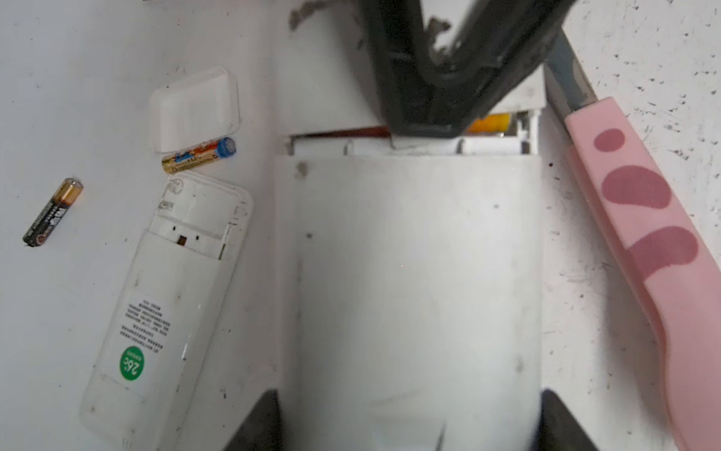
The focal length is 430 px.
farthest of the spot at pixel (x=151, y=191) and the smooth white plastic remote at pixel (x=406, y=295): the spot at pixel (x=151, y=191)
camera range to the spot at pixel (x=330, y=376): 0.088 metres
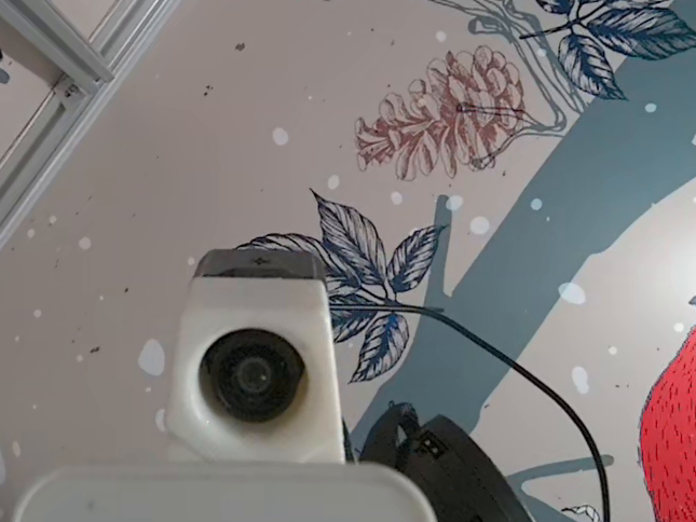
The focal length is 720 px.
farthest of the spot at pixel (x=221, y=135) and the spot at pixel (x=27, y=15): the spot at pixel (x=221, y=135)
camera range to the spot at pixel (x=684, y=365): 0.747 metres
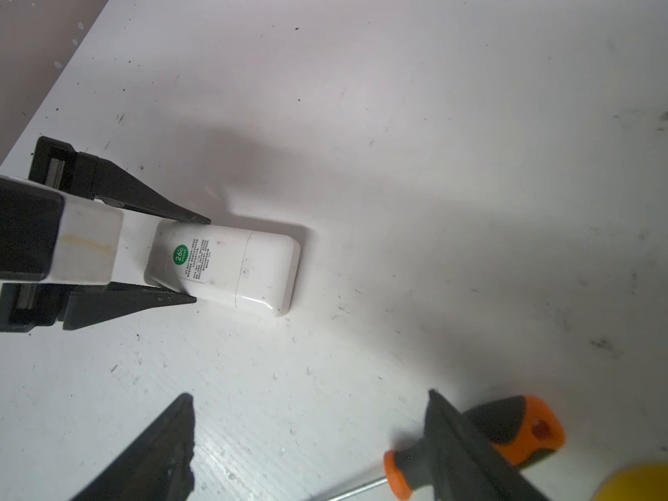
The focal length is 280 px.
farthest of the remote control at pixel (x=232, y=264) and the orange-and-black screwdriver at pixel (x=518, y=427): the remote control
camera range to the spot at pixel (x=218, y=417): 0.189 metres
